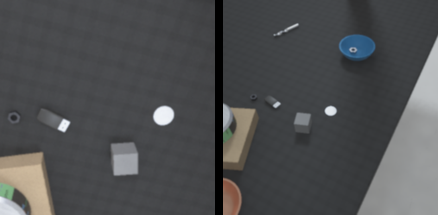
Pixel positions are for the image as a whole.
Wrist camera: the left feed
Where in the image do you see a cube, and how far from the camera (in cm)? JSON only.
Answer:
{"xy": [124, 159], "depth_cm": 41.8}

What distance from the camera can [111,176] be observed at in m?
0.457

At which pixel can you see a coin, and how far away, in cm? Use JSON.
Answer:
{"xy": [163, 115], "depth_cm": 43.1}

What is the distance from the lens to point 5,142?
1.391 feet

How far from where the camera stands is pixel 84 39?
0.390 meters

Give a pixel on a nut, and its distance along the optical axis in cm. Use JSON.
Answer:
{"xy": [14, 113], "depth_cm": 40.4}

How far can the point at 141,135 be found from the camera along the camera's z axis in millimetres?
440

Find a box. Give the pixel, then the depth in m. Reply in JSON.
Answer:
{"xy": [1, 170], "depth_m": 0.403}

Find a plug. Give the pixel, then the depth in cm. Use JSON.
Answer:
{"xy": [53, 119], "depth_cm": 41.2}

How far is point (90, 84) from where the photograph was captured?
0.409 metres

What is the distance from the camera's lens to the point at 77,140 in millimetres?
433
